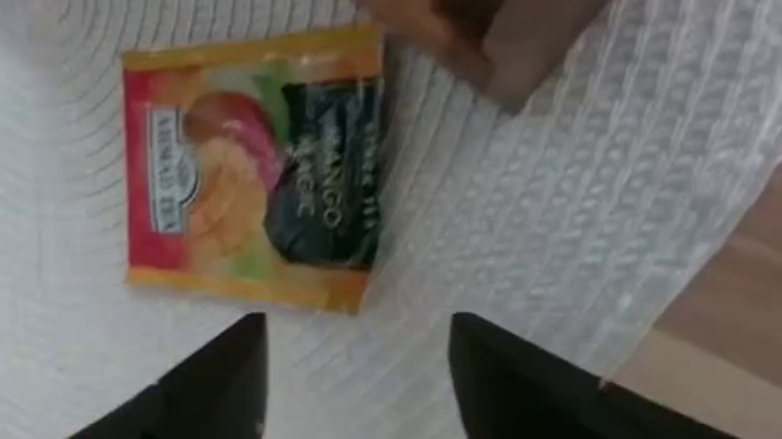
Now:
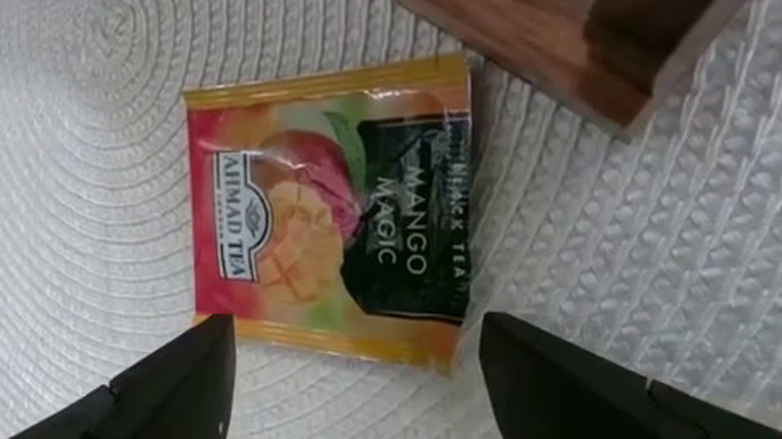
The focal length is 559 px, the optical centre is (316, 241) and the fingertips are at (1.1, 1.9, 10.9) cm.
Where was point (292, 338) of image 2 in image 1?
[218, 287]
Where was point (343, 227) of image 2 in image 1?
[267, 183]
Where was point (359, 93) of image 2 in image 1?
[283, 59]
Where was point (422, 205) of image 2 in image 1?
[338, 163]
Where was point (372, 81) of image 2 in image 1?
[295, 48]
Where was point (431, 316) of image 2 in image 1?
[344, 265]
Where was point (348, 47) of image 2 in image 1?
[275, 15]
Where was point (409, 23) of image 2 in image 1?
out of view
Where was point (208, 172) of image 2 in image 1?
[142, 129]
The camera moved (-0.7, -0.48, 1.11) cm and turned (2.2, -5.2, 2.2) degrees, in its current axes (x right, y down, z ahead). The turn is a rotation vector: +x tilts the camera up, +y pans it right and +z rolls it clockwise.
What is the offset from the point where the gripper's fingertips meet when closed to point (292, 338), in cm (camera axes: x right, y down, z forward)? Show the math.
Match in image 1: (218, 287)
Lens distortion: small
With the camera's turn undone = (218, 287) rotated by (-2.2, 5.2, -2.2) degrees = (272, 311)
Parallax in y = 311 − 338 = -27 px
Pixels from centre = 311 − 241 = 70 px
Depth = (focal length × move down − pixels from centre × move ahead) ÷ parallax = (559 × (-0.48) − 70 × 1.11) ÷ (-27) = (-268.32 − 77.7) ÷ (-27) = -346.02 ÷ (-27) = 12.8 cm
Right of the camera = (x − centre x) × depth ÷ focal length = (292 − 316) × 12.8 ÷ 559 = -0.5 cm
Down from the camera = (y − centre y) × depth ÷ focal length = (338 − 241) × 12.8 ÷ 559 = 2.2 cm
Offset = (right, down, depth) − fingertips = (-0.5, 2.2, 12.8) − (1.1, 1.9, 10.9) = (-1.6, 0.3, 1.9) cm
Between the fingers? no
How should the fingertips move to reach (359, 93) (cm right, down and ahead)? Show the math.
Match in image 1: (283, 59)
Lens distortion: small
With the camera's turn undone = (283, 59) rotated by (-2.2, 5.2, -2.2) degrees = (327, 83)
Parallax in x = 327 − 359 = -32 px
Pixels from centre = 327 − 316 = 11 px
Depth = (focal length × move right − pixels from centre × move ahead) ÷ parallax = (559 × (-0.7) − 11 × 1.11) ÷ (-32) = (-391.3 − 12.21) ÷ (-32) = -403.51 ÷ (-32) = 12.6 cm
Right of the camera = (x − centre x) × depth ÷ focal length = (359 − 316) × 12.6 ÷ 559 = 1.0 cm
Down from the camera = (y − centre y) × depth ÷ focal length = (93 − 241) × 12.6 ÷ 559 = -3.3 cm
Offset = (right, down, depth) − fingertips = (1.0, -3.3, 12.6) − (1.1, 1.9, 10.9) = (-0.1, -5.2, 1.7) cm
Between the fingers? no
